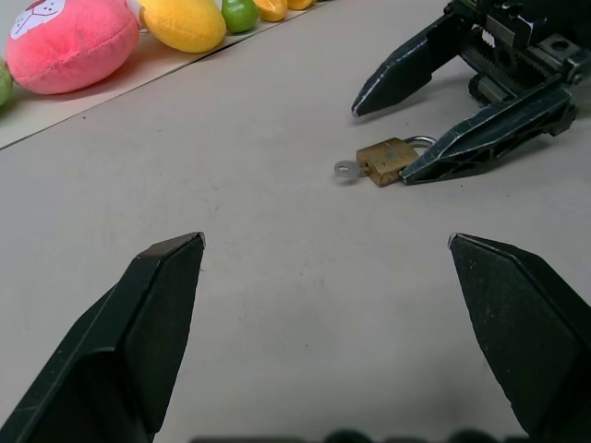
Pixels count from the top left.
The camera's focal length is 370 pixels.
nearer the camera, the spot at (101, 197) or the spot at (351, 413): spot at (351, 413)
the padlock at (387, 160) depth from viewpoint (mm): 177
farther from camera (the spot at (500, 305) vs the spot at (22, 336)): spot at (22, 336)
the padlock at (387, 160)–the spot at (351, 413) distance (mm): 115
